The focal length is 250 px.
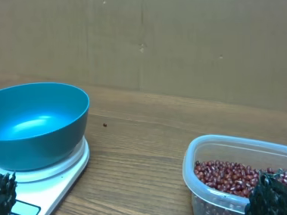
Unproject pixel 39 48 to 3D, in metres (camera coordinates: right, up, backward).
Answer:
(-0.292, 0.165, -0.676)

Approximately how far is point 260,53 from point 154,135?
0.302m

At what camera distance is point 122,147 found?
16.93 inches

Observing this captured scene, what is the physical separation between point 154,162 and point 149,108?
0.186 m

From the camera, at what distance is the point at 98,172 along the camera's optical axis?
14.53 inches

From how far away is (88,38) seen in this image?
0.628 m

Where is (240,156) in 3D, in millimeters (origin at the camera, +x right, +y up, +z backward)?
(130, -66, -337)

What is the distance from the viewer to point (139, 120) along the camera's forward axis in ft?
1.697

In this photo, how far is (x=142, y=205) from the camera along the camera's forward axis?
0.320 m

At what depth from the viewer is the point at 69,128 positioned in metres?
0.297

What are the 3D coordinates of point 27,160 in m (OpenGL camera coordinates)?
(-0.137, -0.063, -0.287)

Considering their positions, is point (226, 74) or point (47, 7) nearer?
point (226, 74)

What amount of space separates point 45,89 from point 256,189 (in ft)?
1.225

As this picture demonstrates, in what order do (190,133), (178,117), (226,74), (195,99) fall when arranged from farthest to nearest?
1. (195,99)
2. (226,74)
3. (178,117)
4. (190,133)

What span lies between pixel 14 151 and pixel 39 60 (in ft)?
1.587

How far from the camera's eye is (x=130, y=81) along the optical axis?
0.648 m

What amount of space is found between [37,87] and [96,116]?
0.154 m

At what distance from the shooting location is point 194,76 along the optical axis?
1.968ft

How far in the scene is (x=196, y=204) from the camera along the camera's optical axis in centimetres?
27.8

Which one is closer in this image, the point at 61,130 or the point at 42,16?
the point at 61,130

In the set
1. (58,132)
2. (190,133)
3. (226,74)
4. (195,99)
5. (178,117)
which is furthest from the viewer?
(195,99)

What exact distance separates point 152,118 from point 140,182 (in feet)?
0.613

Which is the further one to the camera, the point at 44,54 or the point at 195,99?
the point at 44,54
